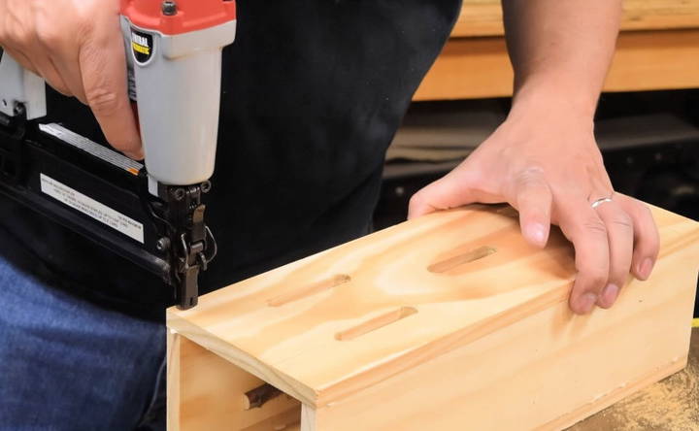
How far is the slot cut in wood located at (x=309, y=290) from where the picture was taken, in mm? No need to be exact. Just the number.
874
What distance separates the warning label sticker located at (x=91, y=148) from the camera, in mm? No need to be exact. Just the number.
893
